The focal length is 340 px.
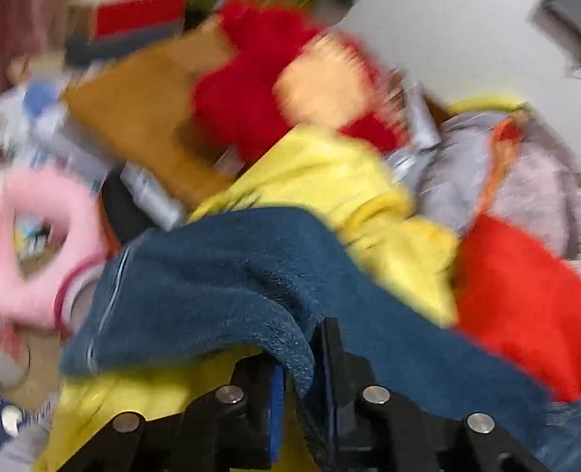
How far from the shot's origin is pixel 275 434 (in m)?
0.071

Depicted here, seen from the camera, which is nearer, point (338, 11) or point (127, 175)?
point (127, 175)

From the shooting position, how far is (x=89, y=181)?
1.199 ft

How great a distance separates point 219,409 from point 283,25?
421 millimetres

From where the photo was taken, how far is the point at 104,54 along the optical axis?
59.1 cm

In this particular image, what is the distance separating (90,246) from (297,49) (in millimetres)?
309

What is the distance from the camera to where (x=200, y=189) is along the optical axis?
34.2 cm

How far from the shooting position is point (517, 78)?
3.389ft

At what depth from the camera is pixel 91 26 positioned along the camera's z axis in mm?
539

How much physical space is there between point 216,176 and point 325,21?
1.416m

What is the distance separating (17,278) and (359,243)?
12.85 inches

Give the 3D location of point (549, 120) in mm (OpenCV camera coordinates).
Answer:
(1053, -486, 1031)

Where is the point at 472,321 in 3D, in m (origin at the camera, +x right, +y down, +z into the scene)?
(0.151, 0.071, 0.246)

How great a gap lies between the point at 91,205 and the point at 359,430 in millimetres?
352

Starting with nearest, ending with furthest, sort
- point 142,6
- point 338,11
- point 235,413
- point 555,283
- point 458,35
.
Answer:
1. point 235,413
2. point 555,283
3. point 142,6
4. point 458,35
5. point 338,11

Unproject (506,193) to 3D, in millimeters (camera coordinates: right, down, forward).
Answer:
(324, -67, 434)

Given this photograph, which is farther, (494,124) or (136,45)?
(136,45)

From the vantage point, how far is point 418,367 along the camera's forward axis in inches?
7.28

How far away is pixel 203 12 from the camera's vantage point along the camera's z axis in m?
1.167

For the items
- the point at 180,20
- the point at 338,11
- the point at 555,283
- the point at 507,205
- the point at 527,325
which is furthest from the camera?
the point at 338,11

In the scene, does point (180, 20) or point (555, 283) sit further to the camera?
point (180, 20)

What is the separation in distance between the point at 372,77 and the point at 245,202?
0.273 metres

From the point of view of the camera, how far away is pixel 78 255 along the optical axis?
27.4 centimetres
